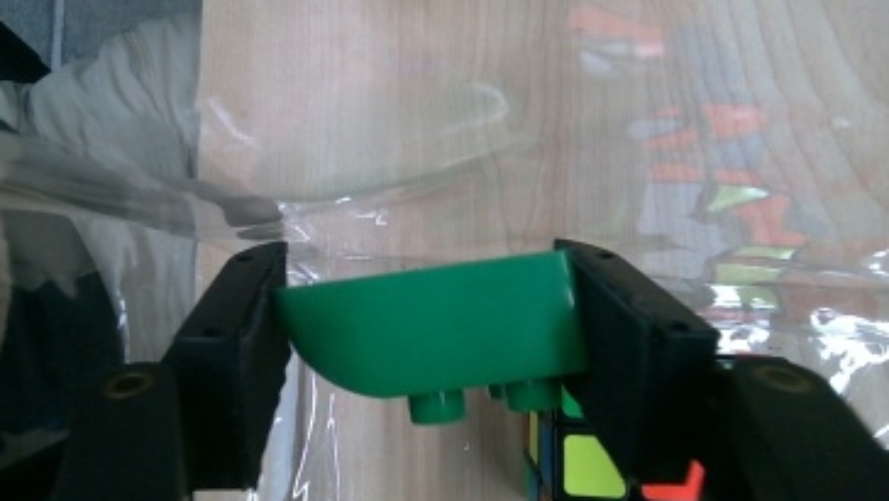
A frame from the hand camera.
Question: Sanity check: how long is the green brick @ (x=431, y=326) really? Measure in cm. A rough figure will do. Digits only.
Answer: 4

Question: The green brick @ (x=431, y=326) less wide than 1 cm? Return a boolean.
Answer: False

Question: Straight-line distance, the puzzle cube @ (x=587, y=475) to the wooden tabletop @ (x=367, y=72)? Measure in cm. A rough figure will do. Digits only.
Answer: 16

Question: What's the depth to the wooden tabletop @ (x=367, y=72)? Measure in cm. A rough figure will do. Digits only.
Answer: 21

